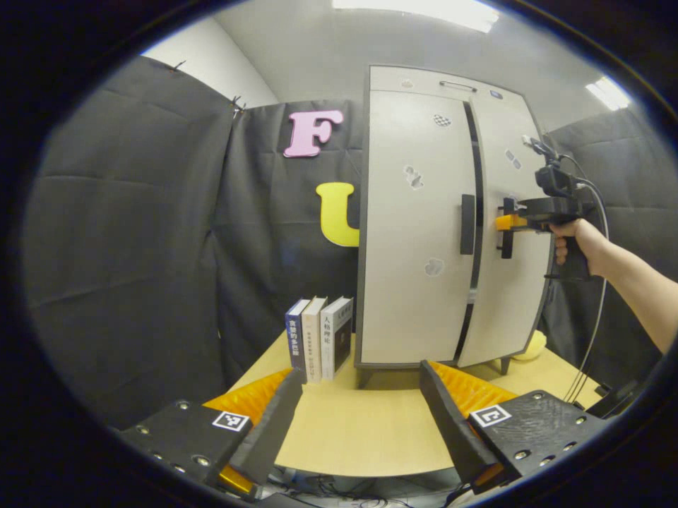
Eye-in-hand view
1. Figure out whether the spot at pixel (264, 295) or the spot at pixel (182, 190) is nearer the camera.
The spot at pixel (182, 190) is nearer the lens.
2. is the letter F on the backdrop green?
No, the letter F is pink.
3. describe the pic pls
A fisheye view past two open gripper jaws shows a light wood tabletop with a pale two-door cabinet, three upright books and foam-like letters on a black backdrop, while a person's hand at right holds another gripper device at the cabinet's right door handle.
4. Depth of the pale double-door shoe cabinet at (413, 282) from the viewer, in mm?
About 511 mm from the camera.
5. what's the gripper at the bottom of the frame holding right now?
Nothing, its jaws are open and empty.
